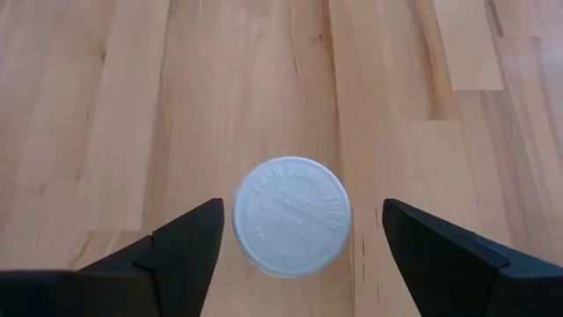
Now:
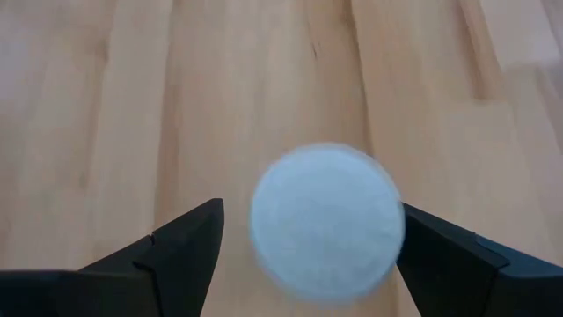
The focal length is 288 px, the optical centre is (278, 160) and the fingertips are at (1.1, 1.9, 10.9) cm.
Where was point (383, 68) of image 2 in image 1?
[355, 84]
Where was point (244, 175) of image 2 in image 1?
[228, 174]
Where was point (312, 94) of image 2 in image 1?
[291, 103]
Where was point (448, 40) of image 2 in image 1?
[412, 63]
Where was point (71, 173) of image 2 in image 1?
[67, 166]
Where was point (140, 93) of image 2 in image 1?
[135, 96]
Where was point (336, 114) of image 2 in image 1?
[311, 121]
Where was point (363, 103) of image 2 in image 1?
[336, 113]
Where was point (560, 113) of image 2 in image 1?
[499, 132]
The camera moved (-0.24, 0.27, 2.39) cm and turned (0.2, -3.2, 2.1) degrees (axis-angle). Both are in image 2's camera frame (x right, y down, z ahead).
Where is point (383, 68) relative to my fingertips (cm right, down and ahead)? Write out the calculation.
Same point in image 1: (355, 84)
Lens distortion: small, but the parallax is too slight for a reliable depth
Depth by eye ≈ 19.7 cm
Right of the camera = (x - centre x) × depth / focal length = (383 - 278) × 19.7 / 288 = 7.2 cm
Down from the camera = (y - centre y) × depth / focal length = (68 - 160) × 19.7 / 288 = -6.3 cm
From the fingertips = (right, down, depth) - fingertips = (7.2, -6.3, 19.7) - (1.1, 1.9, 10.9) = (6.1, -8.2, 8.8) cm
Between the fingers? no
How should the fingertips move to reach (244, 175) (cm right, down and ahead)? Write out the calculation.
Same point in image 1: (228, 174)
Lens distortion: small
Without the rotation = (228, 174) rotated by (-0.2, 3.2, -2.1) degrees = (245, 176)
Shift in x = 245 - 244 = 1 px, too small to triangulate
Depth by eye ≈ 18.0 cm
Right of the camera = (x - centre x) × depth / focal length = (244 - 278) × 18.0 / 288 = -2.1 cm
Down from the camera = (y - centre y) × depth / focal length = (175 - 160) × 18.0 / 288 = 0.9 cm
From the fingertips = (right, down, depth) - fingertips = (-2.1, 0.9, 18.0) - (1.1, 1.9, 10.9) = (-3.2, -1.0, 7.1) cm
Between the fingers? no
